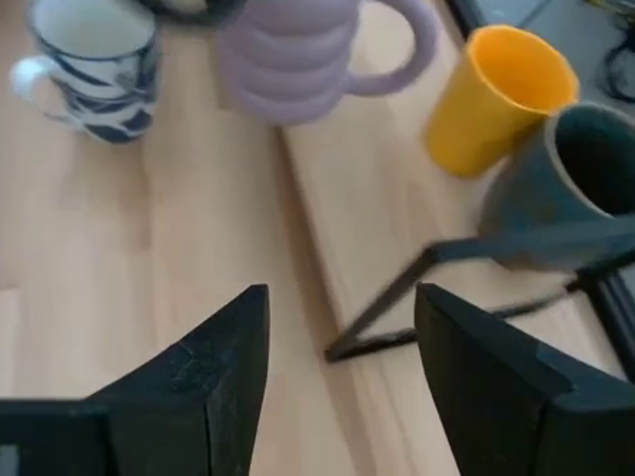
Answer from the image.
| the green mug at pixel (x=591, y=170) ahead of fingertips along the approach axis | 239 mm |
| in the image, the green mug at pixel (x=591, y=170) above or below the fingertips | Above |
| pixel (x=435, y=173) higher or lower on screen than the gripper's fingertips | Higher |
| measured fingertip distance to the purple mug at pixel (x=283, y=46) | 186 mm |
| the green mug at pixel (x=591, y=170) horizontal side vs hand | Right |
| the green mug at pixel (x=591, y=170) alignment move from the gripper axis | Right 203 mm, then down 30 mm |
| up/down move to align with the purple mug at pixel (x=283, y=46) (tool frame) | Up 56 mm |
